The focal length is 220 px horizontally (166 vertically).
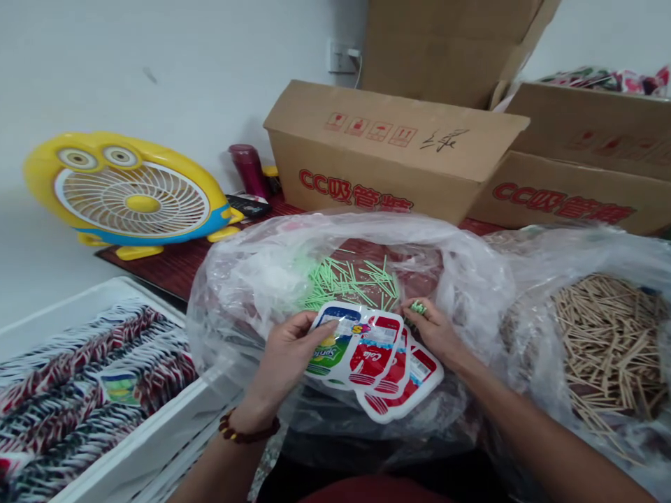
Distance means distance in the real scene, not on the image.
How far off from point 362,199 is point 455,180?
0.650ft

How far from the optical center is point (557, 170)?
0.443 metres

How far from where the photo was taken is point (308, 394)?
33.9cm

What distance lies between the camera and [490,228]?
62.3 centimetres

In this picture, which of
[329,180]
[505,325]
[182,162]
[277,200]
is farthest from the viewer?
[277,200]

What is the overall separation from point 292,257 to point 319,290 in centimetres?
10.4

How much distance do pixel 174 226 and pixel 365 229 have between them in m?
0.401

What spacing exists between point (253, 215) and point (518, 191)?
701 millimetres

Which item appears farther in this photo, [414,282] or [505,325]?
[414,282]

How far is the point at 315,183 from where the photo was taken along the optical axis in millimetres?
532

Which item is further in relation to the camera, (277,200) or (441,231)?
(277,200)

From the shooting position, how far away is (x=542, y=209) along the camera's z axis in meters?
0.527

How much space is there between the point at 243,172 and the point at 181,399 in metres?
0.653

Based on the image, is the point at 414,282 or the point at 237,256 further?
the point at 414,282

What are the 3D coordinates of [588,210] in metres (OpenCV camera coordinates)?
(0.630, -0.136, 0.474)

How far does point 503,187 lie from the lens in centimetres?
53.3

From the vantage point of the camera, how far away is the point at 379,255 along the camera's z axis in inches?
20.66

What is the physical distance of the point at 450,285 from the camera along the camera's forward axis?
384mm

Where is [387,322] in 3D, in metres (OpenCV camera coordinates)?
(0.074, 0.134, 0.305)

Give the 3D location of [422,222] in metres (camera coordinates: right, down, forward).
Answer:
(0.145, -0.065, 0.351)

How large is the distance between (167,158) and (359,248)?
41.6 cm

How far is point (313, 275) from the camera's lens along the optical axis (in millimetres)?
466

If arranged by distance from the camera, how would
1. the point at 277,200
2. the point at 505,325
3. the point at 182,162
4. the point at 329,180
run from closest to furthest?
the point at 505,325 < the point at 182,162 < the point at 329,180 < the point at 277,200
